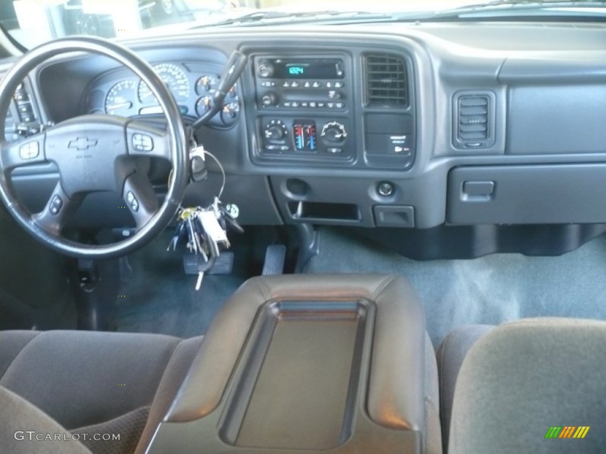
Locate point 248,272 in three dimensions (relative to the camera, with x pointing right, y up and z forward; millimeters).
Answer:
(-182, -152, 2318)

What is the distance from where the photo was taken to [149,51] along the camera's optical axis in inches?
68.6

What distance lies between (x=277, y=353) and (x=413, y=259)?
1.08 meters

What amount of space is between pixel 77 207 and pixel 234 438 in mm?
837

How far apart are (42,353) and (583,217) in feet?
4.39

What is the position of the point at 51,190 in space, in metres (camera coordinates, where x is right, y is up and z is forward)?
(-0.69, 0.10, 1.90)

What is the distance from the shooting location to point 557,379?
2.20 feet

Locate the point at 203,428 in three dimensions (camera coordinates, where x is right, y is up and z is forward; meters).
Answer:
(-0.15, -0.29, 1.01)

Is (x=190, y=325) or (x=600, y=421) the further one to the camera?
(x=190, y=325)

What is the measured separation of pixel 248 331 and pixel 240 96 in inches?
27.3

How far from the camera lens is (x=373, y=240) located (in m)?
2.26

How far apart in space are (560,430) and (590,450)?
3 centimetres

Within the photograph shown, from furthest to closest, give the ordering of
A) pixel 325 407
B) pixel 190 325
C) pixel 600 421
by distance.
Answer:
pixel 190 325 > pixel 325 407 > pixel 600 421

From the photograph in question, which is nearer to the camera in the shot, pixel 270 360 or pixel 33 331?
pixel 270 360

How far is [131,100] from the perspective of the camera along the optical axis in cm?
180

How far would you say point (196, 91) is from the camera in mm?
1733

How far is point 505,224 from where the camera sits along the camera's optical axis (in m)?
1.88

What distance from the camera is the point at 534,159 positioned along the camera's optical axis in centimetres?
168

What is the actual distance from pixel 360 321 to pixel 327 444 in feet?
1.06

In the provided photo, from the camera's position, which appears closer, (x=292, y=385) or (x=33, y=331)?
(x=292, y=385)

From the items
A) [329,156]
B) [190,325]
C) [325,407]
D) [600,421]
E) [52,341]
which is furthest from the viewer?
[190,325]

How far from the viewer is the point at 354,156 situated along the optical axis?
5.66ft

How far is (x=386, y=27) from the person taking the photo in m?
1.70
